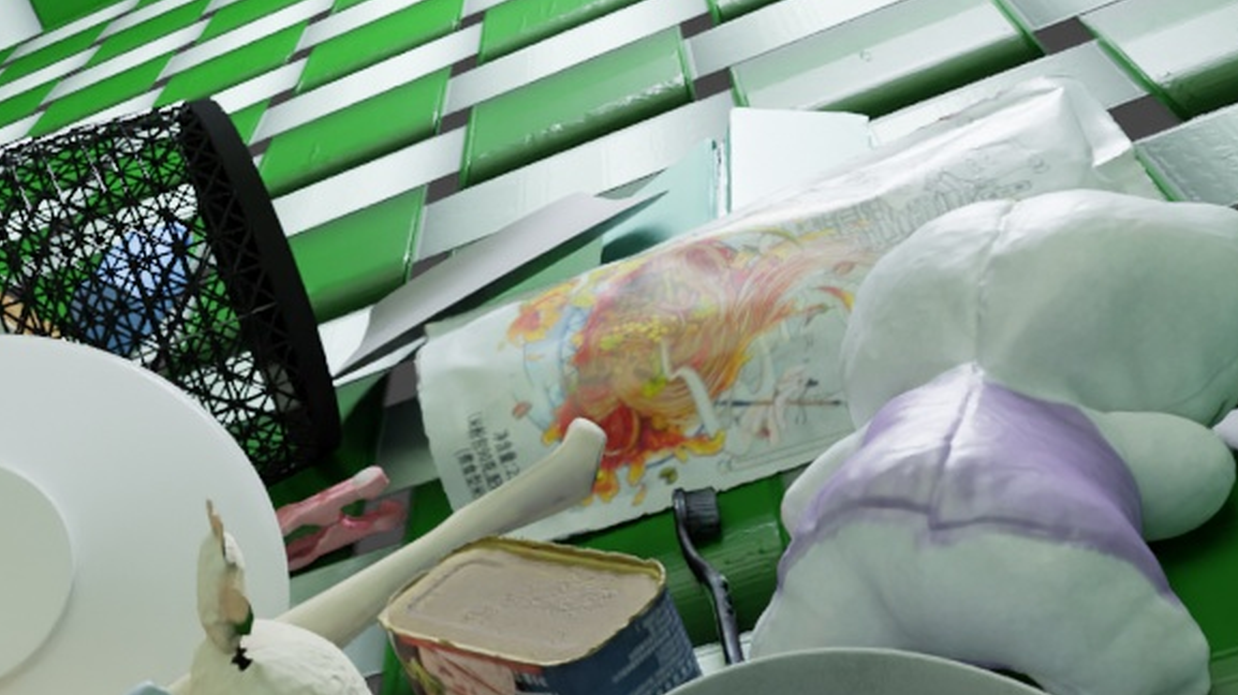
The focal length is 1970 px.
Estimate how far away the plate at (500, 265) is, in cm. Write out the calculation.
Endpoints: (336, 374), (639, 193)
Real size ≈ 15.6 cm
Size in the image = sqrt((639 - 336)^2 + (374 - 193)^2) = 353 px
Depth = focal length * real size / size in the image = 1970 * 15.6 / 353 = 87.1 cm
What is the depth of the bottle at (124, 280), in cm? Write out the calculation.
Endpoints: (80, 338), (191, 240)
Real size ≈ 8.9 cm
Size in the image = sqrt((191 - 80)^2 + (338 - 240)^2) = 148 px
Depth = focal length * real size / size in the image = 1970 * 8.9 / 148 = 118.5 cm
